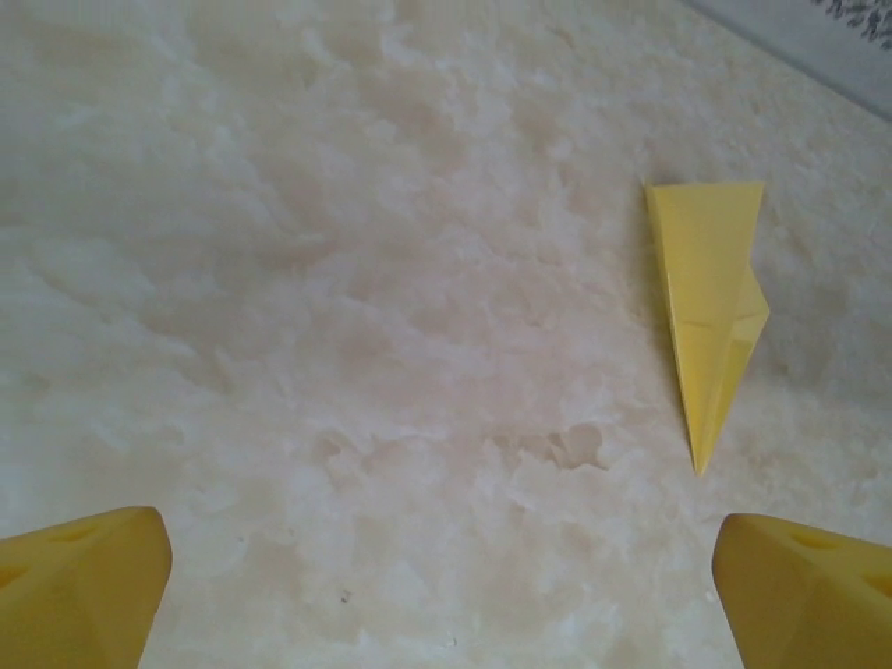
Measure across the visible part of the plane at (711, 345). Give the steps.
Actual size ≈ 17.5 cm
Opposite edges: (702, 184), (717, 441)
Apparent size = √((717 - 702)² + (441 - 184)²) = 257 px
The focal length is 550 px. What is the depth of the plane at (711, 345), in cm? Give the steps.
Distance from the camera = focal length · actual size / apparent size = 550 · 17.5 / 257 = 37.5 cm
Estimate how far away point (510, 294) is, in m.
0.33
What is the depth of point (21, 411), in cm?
21.2
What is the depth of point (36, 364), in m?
0.22
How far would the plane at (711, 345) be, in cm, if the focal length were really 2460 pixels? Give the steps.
Distance from the camera = focal length · actual size / apparent size = 2460 · 17.5 / 257 = 167.5 cm
